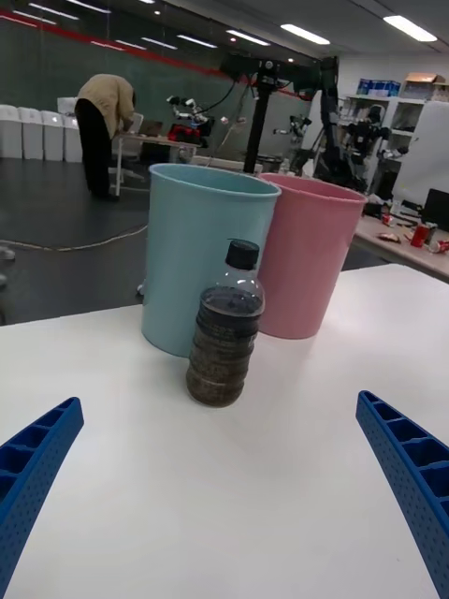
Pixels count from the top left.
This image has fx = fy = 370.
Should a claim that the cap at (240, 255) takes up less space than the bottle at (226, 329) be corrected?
no
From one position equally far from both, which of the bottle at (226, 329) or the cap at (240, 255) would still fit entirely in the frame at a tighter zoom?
the cap
